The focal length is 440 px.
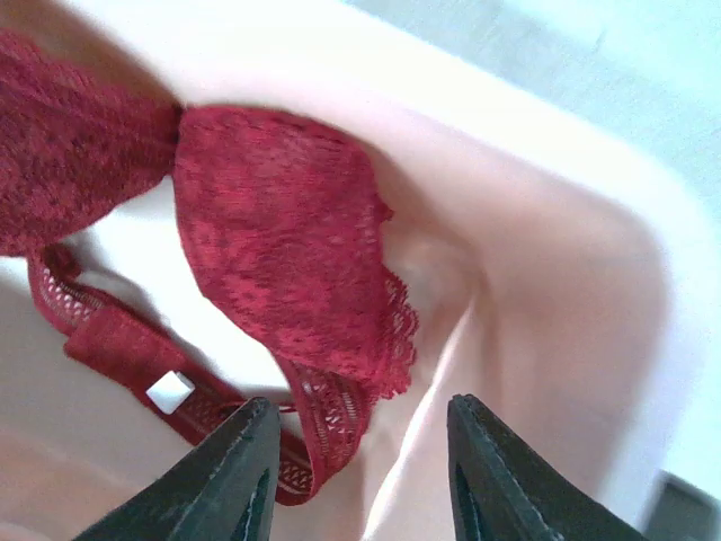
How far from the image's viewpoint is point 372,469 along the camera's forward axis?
21.2 centimetres

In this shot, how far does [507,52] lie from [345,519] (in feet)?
0.840

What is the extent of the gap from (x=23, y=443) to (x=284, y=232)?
0.202m

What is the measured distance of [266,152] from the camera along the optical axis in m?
0.125

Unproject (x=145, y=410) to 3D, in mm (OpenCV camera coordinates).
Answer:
(-110, 73, 224)

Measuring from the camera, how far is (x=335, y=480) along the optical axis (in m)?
0.221

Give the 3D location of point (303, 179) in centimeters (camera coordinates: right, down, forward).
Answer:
(-1.6, -2.5, 12.5)

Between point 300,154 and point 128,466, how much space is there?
0.640 feet

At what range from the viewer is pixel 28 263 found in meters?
0.201

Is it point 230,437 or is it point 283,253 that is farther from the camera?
point 283,253

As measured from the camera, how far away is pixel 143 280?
0.225 metres

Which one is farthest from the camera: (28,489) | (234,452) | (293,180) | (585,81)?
(585,81)

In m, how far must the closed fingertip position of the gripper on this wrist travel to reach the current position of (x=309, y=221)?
0.059

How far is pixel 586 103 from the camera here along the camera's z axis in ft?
0.787

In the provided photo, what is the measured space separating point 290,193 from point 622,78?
21.8cm

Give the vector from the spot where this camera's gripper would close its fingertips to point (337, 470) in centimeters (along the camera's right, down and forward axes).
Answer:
(-1.2, 6.1, 11.0)

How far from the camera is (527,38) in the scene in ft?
0.783

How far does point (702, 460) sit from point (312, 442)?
0.705 ft

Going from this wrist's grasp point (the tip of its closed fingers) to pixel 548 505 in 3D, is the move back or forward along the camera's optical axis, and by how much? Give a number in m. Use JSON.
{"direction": "back", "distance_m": 0.042}

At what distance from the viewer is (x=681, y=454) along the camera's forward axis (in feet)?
0.785

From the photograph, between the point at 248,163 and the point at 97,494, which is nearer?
the point at 248,163

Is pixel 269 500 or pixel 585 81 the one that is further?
pixel 585 81

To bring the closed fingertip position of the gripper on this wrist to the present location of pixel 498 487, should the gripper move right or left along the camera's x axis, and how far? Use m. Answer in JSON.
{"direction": "right", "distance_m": 0.019}

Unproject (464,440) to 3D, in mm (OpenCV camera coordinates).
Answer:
(19, 31, 80)

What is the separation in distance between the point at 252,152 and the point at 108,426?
0.180m

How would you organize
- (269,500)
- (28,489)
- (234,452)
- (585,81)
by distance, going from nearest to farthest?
(234,452) < (269,500) < (28,489) < (585,81)

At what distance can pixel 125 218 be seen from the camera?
0.225 metres
